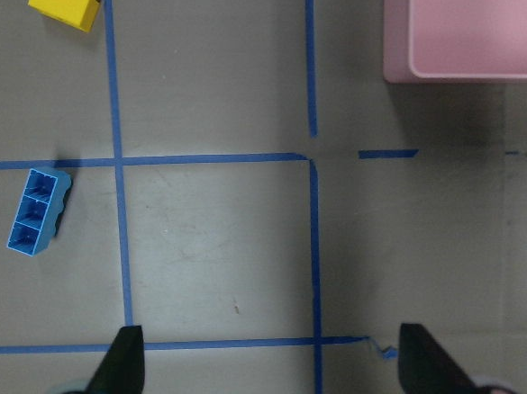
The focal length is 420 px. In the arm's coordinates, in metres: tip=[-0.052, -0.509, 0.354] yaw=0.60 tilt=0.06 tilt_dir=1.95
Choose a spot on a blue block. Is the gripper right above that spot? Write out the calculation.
Blue block: at (41, 204)
Spot straight below the gripper: (249, 210)
Error right in the image ≈ -0.249 m
Error up in the image ≈ 0.014 m
Image right, in the arm's axes = (cos(yaw), sin(yaw)) = (cos(0.60), sin(0.60)) = (0.825, 0.565)
Image up, in the arm's axes = (-sin(yaw), cos(yaw)) = (-0.565, 0.825)
Move = error right * image right + error up * image up = -0.249 * (0.825, 0.565) + 0.014 * (-0.565, 0.825) = (-0.213, -0.129) m
Target = tip + move = (-0.052, -0.509) + (-0.213, -0.129) = (-0.265, -0.638) m
Length of the move = sqrt((-0.213)^2 + (-0.129)^2) = 0.249 m
Lined up (within 0.02 m)? 0.249 >= 0.02, so no
